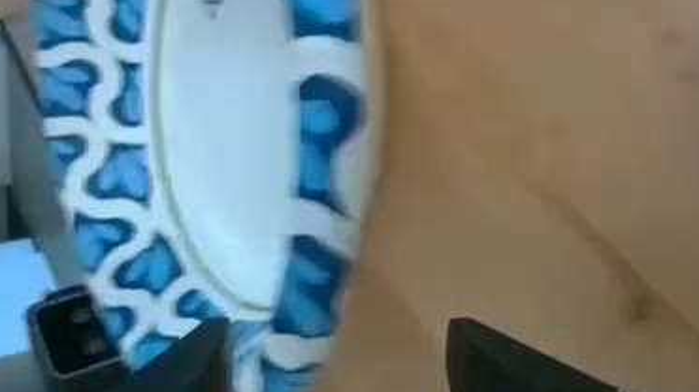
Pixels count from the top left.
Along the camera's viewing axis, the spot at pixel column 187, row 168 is 21.1 cm out.
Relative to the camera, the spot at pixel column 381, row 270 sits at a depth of 15.4 cm.
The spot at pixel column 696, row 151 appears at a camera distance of 9.5 cm.
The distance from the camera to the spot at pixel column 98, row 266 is 20.6 cm.
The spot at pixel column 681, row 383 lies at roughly 10.0 cm from the camera.
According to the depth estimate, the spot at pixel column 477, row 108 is 12.5 cm from the camera.
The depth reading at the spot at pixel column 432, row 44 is 13.1 cm.
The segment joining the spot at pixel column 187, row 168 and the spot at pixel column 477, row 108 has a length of 11.9 cm.
